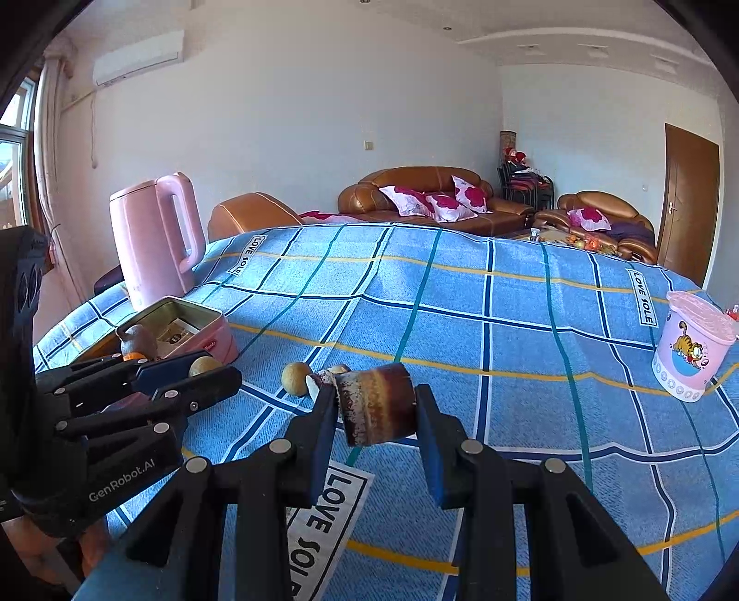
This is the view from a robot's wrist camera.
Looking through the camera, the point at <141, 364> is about 125 mm away.
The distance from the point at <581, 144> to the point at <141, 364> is 4477 mm.
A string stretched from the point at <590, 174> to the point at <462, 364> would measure 4166 mm.
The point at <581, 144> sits 2496 mm from the camera.
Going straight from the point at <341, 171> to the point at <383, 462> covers 2701 mm.
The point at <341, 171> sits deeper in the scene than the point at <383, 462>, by 2245 mm.
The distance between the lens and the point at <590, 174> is 2583 mm.
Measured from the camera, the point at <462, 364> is 235 mm away.
